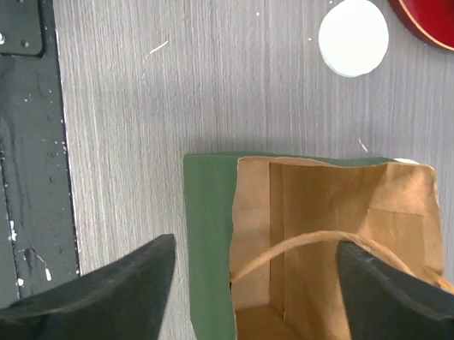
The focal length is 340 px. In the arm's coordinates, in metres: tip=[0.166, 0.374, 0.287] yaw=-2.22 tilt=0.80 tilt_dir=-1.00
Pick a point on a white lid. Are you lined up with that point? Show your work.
White lid: at (354, 33)
Going straight down, the gripper lands at: (184, 192)
Gap right in the image ≈ 0.209 m
Gap up in the image ≈ 0.195 m
Image right, in the arm's axes = (cos(yaw), sin(yaw)) = (cos(-2.22), sin(-2.22)) = (-0.605, -0.797)
Image up, in the arm's axes = (-sin(yaw), cos(yaw)) = (0.797, -0.605)
Move = gap right * image right + gap up * image up = 0.209 * (-0.605, -0.797) + 0.195 * (0.797, -0.605) = (0.029, -0.285) m
Goal = tip + move = (0.166, 0.374) + (0.029, -0.285) = (0.195, 0.089) m
Length of the move = sqrt(0.029^2 + (-0.285)^2) = 0.286 m
Lined up (within 0.02 m)? 0.286 >= 0.02, so no
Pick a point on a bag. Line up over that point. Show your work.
Bag: at (248, 203)
Going straight down, the gripper lands at: (184, 192)
Gap right in the image ≈ 0.084 m
Gap up in the image ≈ -0.018 m
Image right, in the arm's axes = (cos(yaw), sin(yaw)) = (cos(-2.22), sin(-2.22)) = (-0.605, -0.797)
Image up, in the arm's axes = (-sin(yaw), cos(yaw)) = (0.797, -0.605)
Move = gap right * image right + gap up * image up = 0.084 * (-0.605, -0.797) + (-0.018) * (0.797, -0.605) = (-0.065, -0.056) m
Goal = tip + move = (0.166, 0.374) + (-0.065, -0.056) = (0.101, 0.318) m
Length of the move = sqrt((-0.065)^2 + (-0.056)^2) = 0.086 m
Lined up before the move (within 0.02 m)? 0.086 >= 0.02, so no
